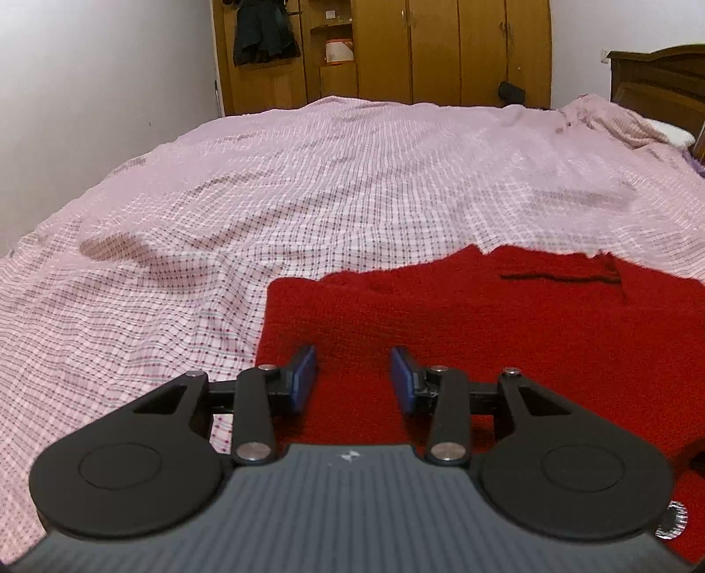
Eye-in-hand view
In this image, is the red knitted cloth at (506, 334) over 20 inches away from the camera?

No.

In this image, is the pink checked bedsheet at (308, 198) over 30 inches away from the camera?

No.

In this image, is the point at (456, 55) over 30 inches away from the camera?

Yes.

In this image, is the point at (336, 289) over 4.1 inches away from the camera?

Yes.

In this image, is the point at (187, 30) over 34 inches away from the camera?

Yes.

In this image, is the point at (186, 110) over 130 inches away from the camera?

No.

